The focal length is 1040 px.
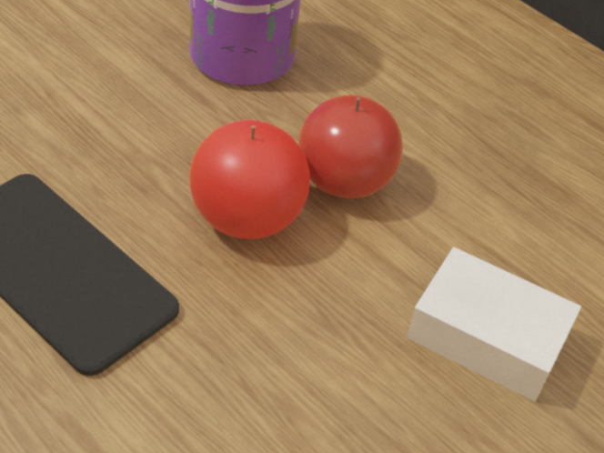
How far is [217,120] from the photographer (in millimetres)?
765

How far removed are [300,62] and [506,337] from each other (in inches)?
12.03

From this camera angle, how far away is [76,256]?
65.7 centimetres

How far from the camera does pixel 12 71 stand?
2.564 ft

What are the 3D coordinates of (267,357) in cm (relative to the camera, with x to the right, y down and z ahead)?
(-2.1, 7.9, 62.8)

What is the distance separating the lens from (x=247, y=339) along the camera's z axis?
636mm

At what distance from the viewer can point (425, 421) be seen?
1.995 ft

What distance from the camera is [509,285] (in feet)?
2.11

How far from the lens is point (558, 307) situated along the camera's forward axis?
0.63 metres

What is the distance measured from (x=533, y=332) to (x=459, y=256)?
0.223 ft

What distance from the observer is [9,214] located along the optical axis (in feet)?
2.22

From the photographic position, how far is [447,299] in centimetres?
63.1

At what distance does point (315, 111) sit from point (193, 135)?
0.338 feet

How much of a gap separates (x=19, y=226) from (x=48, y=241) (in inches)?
0.93

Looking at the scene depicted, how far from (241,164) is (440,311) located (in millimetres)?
150

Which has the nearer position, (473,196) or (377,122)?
(377,122)

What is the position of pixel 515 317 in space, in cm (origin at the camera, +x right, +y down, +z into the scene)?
(12.8, 5.5, 62.6)

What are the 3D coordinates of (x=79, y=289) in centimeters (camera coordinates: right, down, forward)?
(-13.7, 3.9, 64.0)

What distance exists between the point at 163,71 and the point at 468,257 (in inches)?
11.37
